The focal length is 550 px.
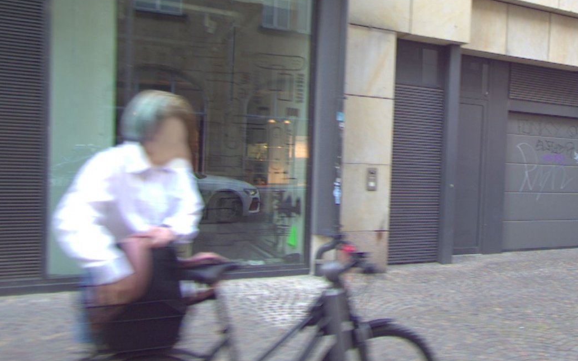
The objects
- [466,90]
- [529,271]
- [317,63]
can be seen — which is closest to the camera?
[317,63]

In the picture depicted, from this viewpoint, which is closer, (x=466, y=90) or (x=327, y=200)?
(x=327, y=200)

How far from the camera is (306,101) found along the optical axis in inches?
268

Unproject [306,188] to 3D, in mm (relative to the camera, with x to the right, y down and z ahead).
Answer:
(242, 90, 6907)

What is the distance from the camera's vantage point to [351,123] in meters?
7.02

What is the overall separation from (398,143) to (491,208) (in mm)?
2235

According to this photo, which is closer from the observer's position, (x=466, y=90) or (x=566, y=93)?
(x=466, y=90)

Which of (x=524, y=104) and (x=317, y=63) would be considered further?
(x=524, y=104)

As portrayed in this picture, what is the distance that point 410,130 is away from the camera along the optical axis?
7722 millimetres

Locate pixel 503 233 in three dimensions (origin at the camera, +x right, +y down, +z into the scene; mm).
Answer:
(3651, 880, 8891)

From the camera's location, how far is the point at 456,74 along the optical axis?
27.1ft

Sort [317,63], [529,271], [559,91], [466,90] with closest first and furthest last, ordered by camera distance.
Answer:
[317,63]
[529,271]
[466,90]
[559,91]

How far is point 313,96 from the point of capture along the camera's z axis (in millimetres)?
6700

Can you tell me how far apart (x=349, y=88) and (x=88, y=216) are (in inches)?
197

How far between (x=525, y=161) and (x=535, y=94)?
1.12 metres

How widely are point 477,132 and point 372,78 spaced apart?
2.43 meters

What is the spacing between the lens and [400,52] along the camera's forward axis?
296 inches

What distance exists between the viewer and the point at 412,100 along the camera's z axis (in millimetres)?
7655

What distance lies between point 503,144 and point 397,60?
261 cm

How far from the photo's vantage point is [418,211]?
7760 millimetres

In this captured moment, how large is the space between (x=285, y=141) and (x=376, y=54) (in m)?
1.67

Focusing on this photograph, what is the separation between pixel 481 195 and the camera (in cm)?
861

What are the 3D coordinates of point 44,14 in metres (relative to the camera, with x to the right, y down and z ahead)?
(-2.51, -1.68, 6.33)
